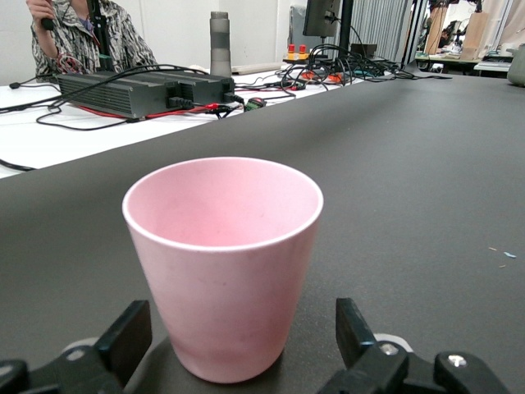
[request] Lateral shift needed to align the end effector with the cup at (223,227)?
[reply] left by 11mm
